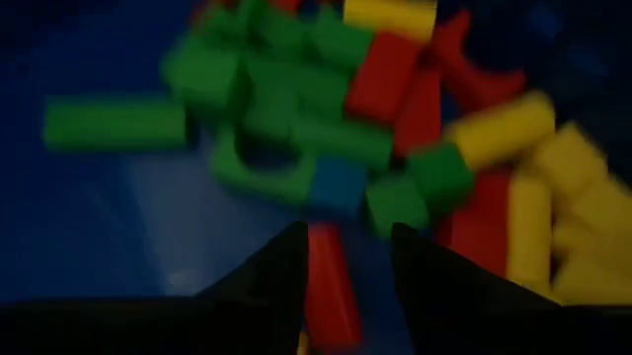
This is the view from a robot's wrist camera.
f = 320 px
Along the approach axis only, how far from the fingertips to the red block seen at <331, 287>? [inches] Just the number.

1.3

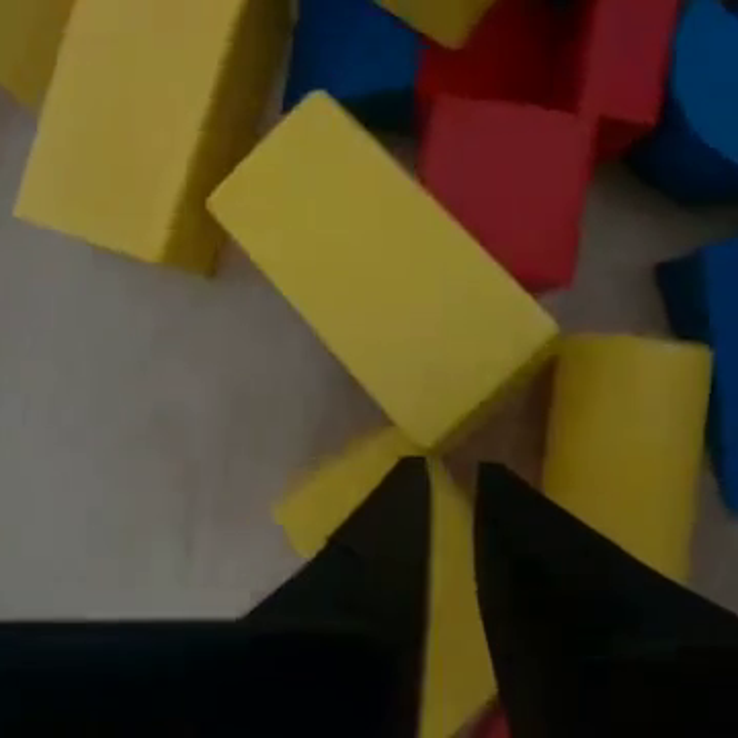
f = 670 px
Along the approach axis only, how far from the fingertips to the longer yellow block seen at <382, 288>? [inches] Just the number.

0.5

